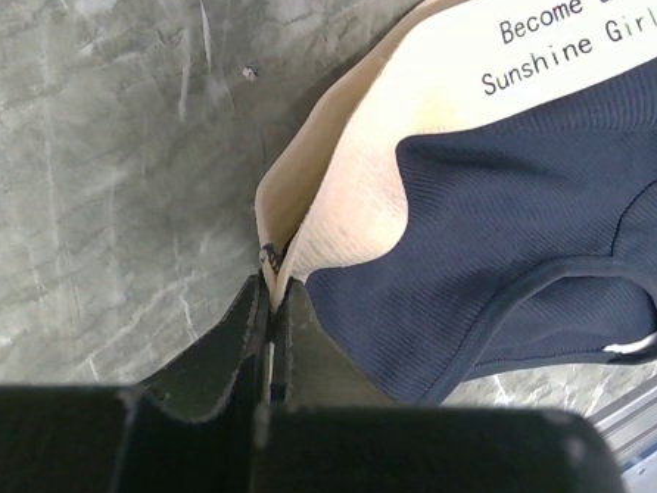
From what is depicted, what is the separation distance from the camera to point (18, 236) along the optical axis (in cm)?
15.0

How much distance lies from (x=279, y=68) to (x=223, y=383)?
0.106 m

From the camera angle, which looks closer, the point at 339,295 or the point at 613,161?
the point at 339,295

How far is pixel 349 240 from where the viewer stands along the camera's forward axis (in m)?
0.156

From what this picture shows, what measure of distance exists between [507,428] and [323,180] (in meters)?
0.126

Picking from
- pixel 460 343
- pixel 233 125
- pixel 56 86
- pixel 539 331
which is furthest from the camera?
pixel 539 331

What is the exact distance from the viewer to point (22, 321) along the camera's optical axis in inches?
6.35

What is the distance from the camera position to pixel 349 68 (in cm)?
17.0

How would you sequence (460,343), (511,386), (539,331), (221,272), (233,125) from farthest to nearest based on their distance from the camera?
(511,386)
(539,331)
(460,343)
(221,272)
(233,125)

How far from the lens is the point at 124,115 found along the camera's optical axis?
0.484 feet

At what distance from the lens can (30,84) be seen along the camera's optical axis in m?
0.134

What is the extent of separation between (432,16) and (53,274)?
129 millimetres

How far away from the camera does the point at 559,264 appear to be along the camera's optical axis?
0.223m

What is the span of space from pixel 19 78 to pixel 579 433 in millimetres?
142

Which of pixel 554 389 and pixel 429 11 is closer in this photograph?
pixel 429 11

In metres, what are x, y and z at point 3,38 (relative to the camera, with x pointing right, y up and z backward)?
(-0.075, 0.048, -0.127)

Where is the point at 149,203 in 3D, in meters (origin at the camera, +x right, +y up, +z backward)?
(-0.051, 0.012, -0.162)

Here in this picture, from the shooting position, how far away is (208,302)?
0.613 feet

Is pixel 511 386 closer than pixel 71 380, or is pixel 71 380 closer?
pixel 71 380

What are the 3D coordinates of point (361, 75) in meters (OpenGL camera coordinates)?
(0.009, 0.048, -0.162)

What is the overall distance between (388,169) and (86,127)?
0.268 ft

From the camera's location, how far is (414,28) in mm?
159
